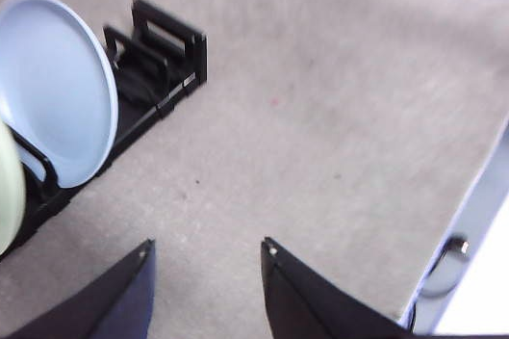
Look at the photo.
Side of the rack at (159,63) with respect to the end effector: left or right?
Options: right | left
left
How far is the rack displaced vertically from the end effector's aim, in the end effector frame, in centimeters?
Up by 0.3 cm
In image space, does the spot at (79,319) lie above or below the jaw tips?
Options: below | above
below
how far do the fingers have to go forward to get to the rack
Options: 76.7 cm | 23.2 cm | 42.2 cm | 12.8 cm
42.2 cm
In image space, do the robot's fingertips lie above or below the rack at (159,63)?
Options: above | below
below
